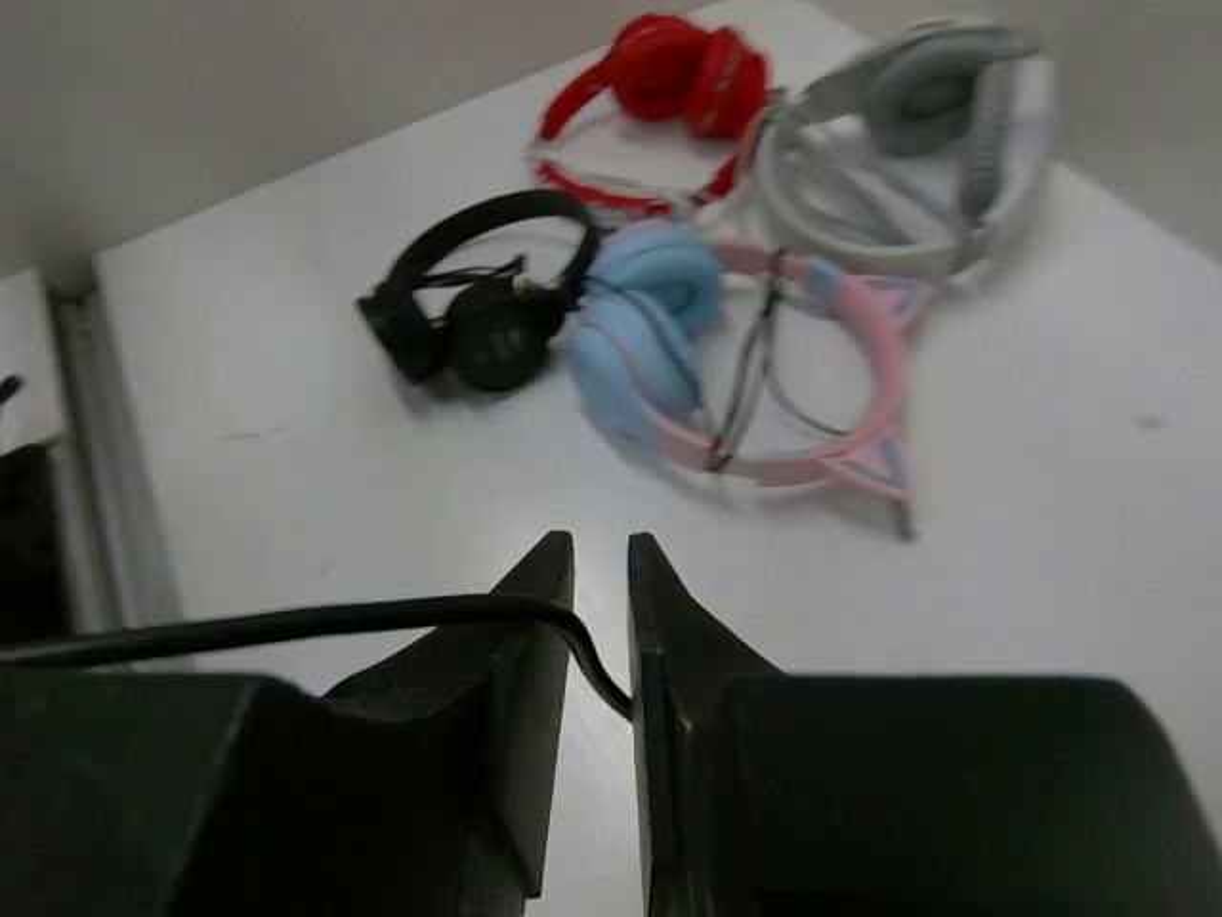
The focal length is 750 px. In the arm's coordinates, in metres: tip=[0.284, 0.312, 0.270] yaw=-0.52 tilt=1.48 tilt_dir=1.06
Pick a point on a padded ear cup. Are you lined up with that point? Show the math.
Padded ear cup: at (659, 258)
Going straight down, the gripper lands at: (669, 795)
Gap right in the image ≈ 0.005 m
Gap up in the image ≈ 0.283 m
Image right, in the arm's axes = (cos(yaw), sin(yaw)) = (cos(-0.52), sin(-0.52)) = (0.868, -0.497)
Image up, in the arm's axes = (-sin(yaw), cos(yaw)) = (0.497, 0.868)
Move = gap right × image right + gap up × image up = 0.005 × (0.868, -0.497) + 0.283 × (0.497, 0.868) = (0.145, 0.243) m
New position = tip + move = (0.284, 0.312) + (0.145, 0.243) = (0.429, 0.555) m
Distance to move = √(0.145² + 0.243²) = 0.283 m
Lined up (within 0.02 m)? 0.283 ≥ 0.02, so no
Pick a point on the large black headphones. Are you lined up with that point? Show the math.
Large black headphones: at (499, 325)
Going straight down, the gripper lands at: (669, 795)
Gap right in the image ≈ -0.096 m
Gap up in the image ≈ 0.258 m
Image right, in the arm's axes = (cos(yaw), sin(yaw)) = (cos(-0.52), sin(-0.52)) = (0.868, -0.497)
Image up, in the arm's axes = (-sin(yaw), cos(yaw)) = (0.497, 0.868)
Move = gap right × image right + gap up × image up = -0.096 × (0.868, -0.497) + 0.258 × (0.497, 0.868) = (0.045, 0.272) m
New position = tip + move = (0.284, 0.312) + (0.045, 0.272) = (0.329, 0.584) m
Distance to move = √(0.045² + 0.272²) = 0.276 m
Lined up (within 0.02 m)? 0.276 ≥ 0.02, so no
